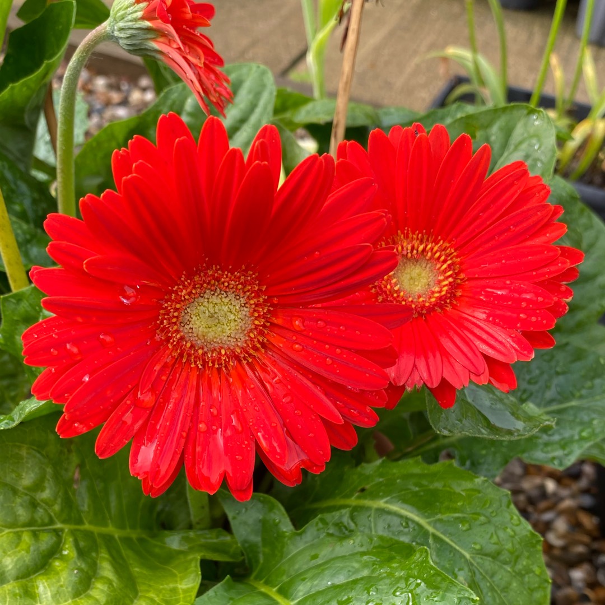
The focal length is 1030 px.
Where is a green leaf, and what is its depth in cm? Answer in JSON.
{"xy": [188, 107], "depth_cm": 34.6}
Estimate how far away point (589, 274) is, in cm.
35.7
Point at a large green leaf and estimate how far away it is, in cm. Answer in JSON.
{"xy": [503, 133], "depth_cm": 33.4}
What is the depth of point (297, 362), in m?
0.262
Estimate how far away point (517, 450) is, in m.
0.332
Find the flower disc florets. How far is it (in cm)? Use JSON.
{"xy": [214, 317], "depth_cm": 27.4}
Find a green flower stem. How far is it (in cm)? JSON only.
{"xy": [68, 121], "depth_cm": 27.1}
